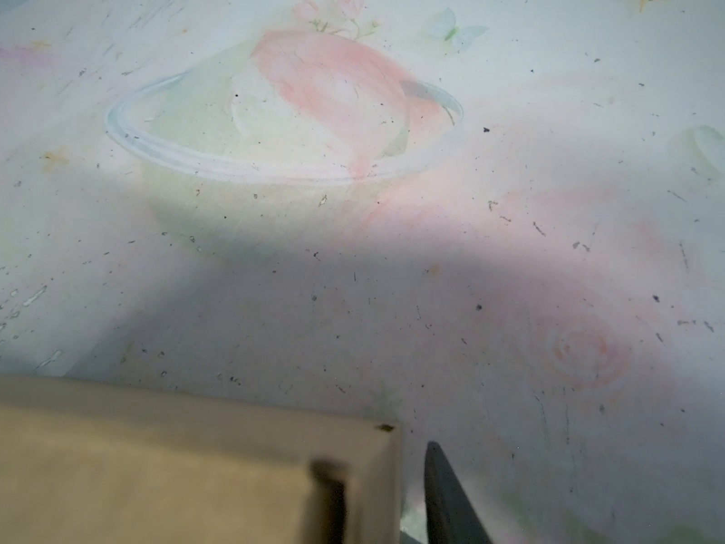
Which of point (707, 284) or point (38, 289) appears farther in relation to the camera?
point (38, 289)

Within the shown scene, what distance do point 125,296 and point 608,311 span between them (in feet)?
0.954

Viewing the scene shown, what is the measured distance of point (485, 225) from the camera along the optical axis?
18.7cm

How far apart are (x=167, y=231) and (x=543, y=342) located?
0.246 metres

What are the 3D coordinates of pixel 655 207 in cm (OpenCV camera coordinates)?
(18.0, -3.7, 17.5)

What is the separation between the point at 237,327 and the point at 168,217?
0.096 meters

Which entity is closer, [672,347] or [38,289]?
[672,347]

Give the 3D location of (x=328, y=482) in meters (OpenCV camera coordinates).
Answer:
(-0.008, 0.048, 0.074)

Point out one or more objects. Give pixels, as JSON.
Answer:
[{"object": "box", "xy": [130, 471]}]

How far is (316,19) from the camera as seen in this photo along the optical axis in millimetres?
274

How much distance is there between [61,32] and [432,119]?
0.355 m

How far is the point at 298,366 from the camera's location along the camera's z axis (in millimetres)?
174

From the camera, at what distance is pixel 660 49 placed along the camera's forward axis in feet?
0.705

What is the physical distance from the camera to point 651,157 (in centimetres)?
18.7

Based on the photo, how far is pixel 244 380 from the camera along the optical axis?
6.95 inches

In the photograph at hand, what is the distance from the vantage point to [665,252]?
0.542 feet

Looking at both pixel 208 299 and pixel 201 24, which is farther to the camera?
pixel 201 24

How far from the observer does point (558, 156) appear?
0.644 feet
